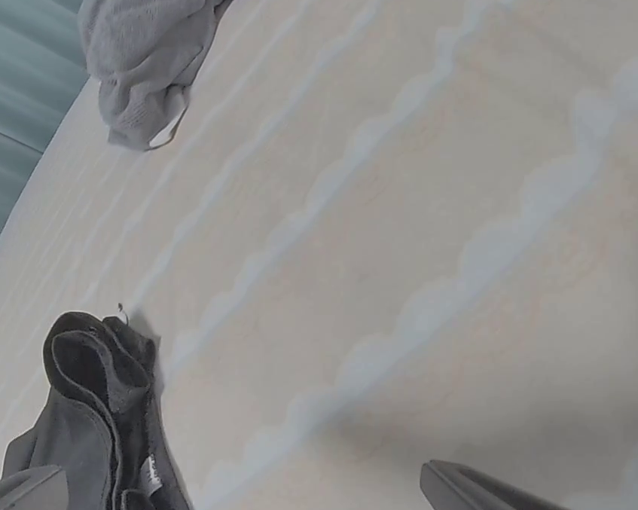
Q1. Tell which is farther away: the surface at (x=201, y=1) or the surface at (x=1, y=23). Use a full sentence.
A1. Of the pair the surface at (x=201, y=1) and the surface at (x=1, y=23), the one farther out is the surface at (x=1, y=23).

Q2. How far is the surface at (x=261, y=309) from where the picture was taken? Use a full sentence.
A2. The z-distance from the camera to the surface at (x=261, y=309) is 17.4 cm.

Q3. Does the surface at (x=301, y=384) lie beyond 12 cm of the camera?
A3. yes

